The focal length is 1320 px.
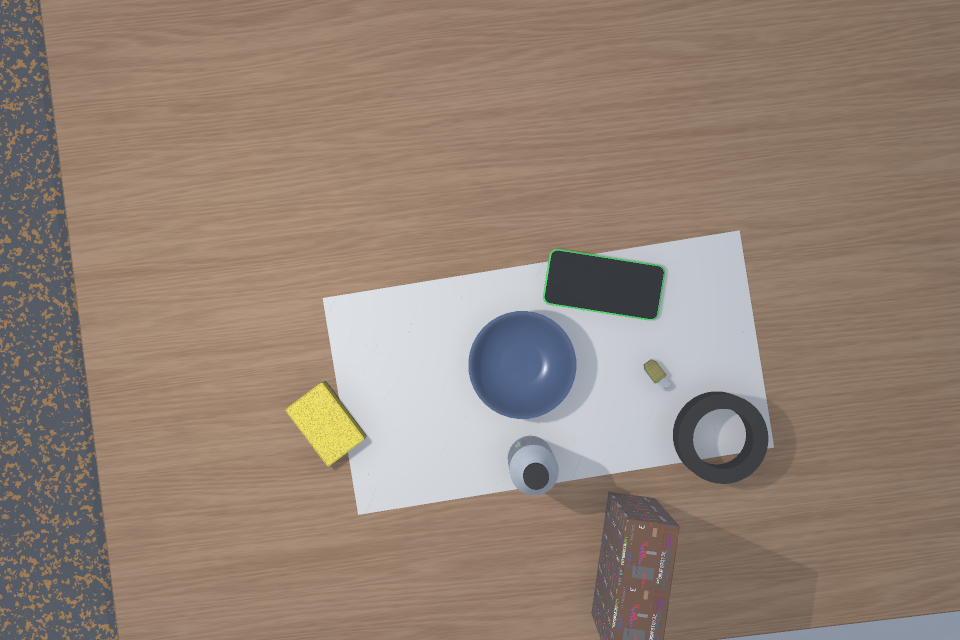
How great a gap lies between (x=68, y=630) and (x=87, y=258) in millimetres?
932

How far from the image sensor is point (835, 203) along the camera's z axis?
169.5 centimetres

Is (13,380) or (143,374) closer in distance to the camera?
(143,374)

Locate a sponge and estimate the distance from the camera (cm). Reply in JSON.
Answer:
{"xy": [326, 423], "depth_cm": 166.0}

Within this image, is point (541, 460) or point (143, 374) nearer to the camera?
point (541, 460)

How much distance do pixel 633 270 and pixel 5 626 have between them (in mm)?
1373

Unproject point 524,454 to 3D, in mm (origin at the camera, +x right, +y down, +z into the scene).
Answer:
(53, 160, 1563)

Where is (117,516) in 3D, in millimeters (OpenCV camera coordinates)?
(-469, 254, 1701)

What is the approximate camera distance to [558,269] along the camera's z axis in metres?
1.687

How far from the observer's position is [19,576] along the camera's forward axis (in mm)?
2340

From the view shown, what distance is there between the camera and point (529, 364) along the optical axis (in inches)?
66.65

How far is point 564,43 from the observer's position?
5.549ft

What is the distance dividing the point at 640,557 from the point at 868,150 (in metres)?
0.617

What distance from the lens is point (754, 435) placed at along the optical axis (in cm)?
165.0

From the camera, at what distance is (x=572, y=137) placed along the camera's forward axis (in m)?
1.693

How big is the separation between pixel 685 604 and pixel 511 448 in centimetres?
30.6

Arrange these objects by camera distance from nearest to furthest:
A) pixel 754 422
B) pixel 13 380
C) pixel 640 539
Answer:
1. pixel 640 539
2. pixel 754 422
3. pixel 13 380

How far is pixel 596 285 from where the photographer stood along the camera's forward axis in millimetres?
1687
